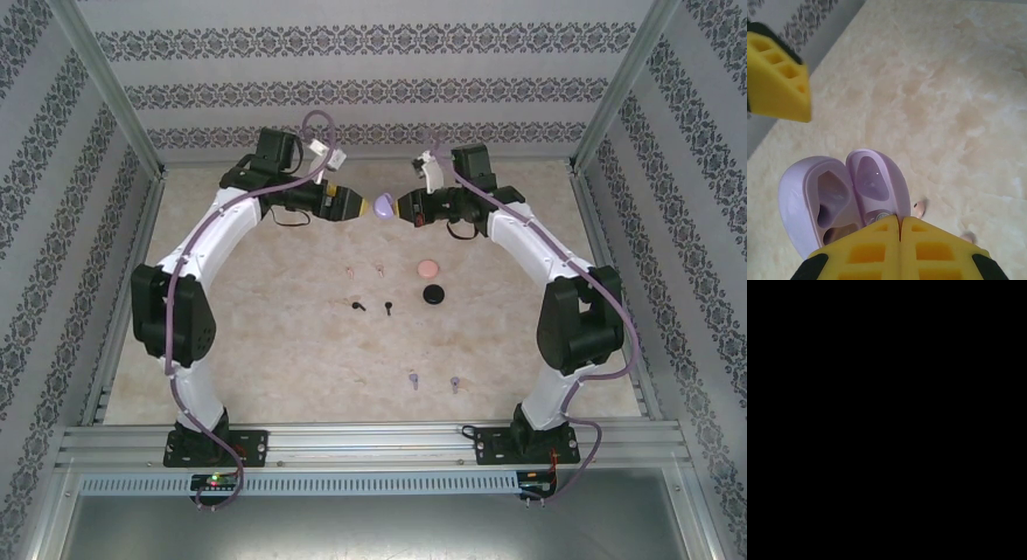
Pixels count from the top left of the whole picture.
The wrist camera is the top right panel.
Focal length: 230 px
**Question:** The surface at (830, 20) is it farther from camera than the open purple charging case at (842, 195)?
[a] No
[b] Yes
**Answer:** b

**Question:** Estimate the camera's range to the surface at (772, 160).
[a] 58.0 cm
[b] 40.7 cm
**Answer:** a

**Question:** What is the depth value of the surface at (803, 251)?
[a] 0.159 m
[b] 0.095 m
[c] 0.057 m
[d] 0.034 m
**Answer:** b

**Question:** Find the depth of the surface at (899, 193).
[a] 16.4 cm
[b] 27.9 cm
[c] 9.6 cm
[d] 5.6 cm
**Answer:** c

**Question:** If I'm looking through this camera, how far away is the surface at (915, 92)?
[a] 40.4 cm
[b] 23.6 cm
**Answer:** a

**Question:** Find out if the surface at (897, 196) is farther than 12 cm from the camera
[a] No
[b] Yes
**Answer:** a

